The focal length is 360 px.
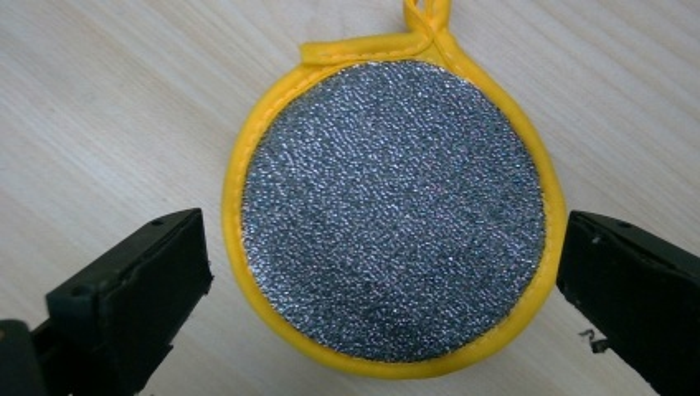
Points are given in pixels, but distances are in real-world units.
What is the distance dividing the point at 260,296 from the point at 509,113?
0.113m

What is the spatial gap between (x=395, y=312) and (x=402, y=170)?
1.99 inches

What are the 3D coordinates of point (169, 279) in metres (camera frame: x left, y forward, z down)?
(0.037, 0.073, 0.017)

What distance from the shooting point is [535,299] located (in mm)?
127

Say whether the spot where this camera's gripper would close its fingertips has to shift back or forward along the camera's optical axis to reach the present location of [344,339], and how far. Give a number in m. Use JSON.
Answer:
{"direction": "forward", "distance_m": 0.018}

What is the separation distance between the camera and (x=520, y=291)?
126 millimetres

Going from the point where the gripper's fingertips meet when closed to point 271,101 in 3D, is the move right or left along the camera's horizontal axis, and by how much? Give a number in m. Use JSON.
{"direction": "left", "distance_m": 0.037}

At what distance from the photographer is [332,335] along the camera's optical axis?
0.430 ft

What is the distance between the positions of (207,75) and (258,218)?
69 millimetres

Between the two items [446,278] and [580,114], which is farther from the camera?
[580,114]

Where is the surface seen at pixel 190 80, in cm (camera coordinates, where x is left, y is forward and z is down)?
(6.7, 15.2, -5.0)

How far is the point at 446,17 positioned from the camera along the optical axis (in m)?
0.129

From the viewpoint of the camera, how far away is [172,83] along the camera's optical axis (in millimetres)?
152

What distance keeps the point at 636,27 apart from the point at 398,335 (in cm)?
15.8

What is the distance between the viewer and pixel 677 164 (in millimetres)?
148

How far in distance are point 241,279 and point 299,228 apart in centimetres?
3.0

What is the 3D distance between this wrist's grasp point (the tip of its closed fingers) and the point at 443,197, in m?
0.028

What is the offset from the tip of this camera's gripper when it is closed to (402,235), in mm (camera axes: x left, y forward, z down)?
(-10, 14, 7)

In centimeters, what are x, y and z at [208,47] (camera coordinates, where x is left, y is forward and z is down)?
(5.9, 15.1, -6.4)

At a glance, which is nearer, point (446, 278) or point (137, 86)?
point (446, 278)

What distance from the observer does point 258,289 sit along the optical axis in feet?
0.435

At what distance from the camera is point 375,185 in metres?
0.126

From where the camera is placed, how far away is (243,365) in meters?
0.152
